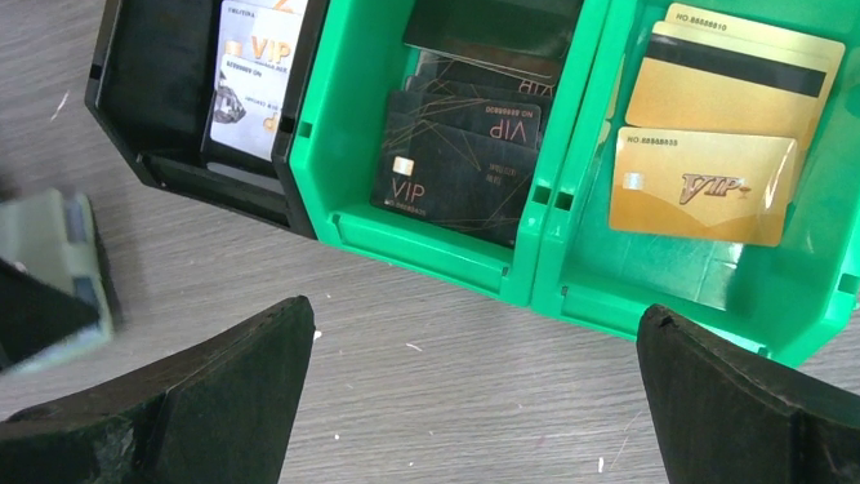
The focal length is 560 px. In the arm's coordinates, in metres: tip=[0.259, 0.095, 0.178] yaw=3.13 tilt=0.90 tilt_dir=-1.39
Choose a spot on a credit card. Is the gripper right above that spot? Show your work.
Credit card: at (704, 183)
Going straight down, the gripper lands at: (532, 288)
Gap right in the picture ≈ 0.082 m
Gap up in the picture ≈ 0.052 m
Picture right, in the arm's axes = (cos(yaw), sin(yaw)) = (cos(3.13), sin(3.13)) = (-1.000, 0.012)
Picture up, in the arm's axes = (-sin(yaw), cos(yaw)) = (-0.012, -1.000)
Move = gap right × picture right + gap up × picture up = 0.082 × (-1.000, 0.012) + 0.052 × (-0.012, -1.000) = (-0.083, -0.051) m
Target = tip + move = (0.259, 0.095) + (-0.083, -0.051) = (0.176, 0.044) m
Length of the move = √((-0.083)² + (-0.051)²) = 0.097 m
Lined up (within 0.02 m)? 0.097 ≥ 0.02, so no
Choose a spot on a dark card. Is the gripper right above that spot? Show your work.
Dark card: at (454, 176)
Going straight down, the gripper lands at: (532, 288)
Gap right in the picture ≈ -0.048 m
Gap up in the picture ≈ 0.058 m
Picture right, in the arm's axes = (cos(yaw), sin(yaw)) = (cos(3.13), sin(3.13)) = (-1.000, 0.012)
Picture up, in the arm's axes = (-sin(yaw), cos(yaw)) = (-0.012, -1.000)
Move = gap right × picture right + gap up × picture up = -0.048 × (-1.000, 0.012) + 0.058 × (-0.012, -1.000) = (0.047, -0.059) m
Target = tip + move = (0.259, 0.095) + (0.047, -0.059) = (0.306, 0.036) m
Length of the move = √(0.047² + (-0.059)²) = 0.075 m
Lined up (within 0.02 m)? 0.075 ≥ 0.02, so no
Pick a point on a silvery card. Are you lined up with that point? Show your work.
Silvery card: at (249, 98)
Going straight down, the gripper lands at: (532, 288)
Gap right in the picture ≈ -0.178 m
Gap up in the picture ≈ 0.110 m
Picture right, in the arm's axes = (cos(yaw), sin(yaw)) = (cos(3.13), sin(3.13)) = (-1.000, 0.012)
Picture up, in the arm's axes = (-sin(yaw), cos(yaw)) = (-0.012, -1.000)
Move = gap right × picture right + gap up × picture up = -0.178 × (-1.000, 0.012) + 0.110 × (-0.012, -1.000) = (0.177, -0.112) m
Target = tip + move = (0.259, 0.095) + (0.177, -0.112) = (0.436, -0.017) m
Length of the move = √(0.177² + (-0.112)²) = 0.209 m
Lined up (within 0.02 m)? 0.209 ≥ 0.02, so no
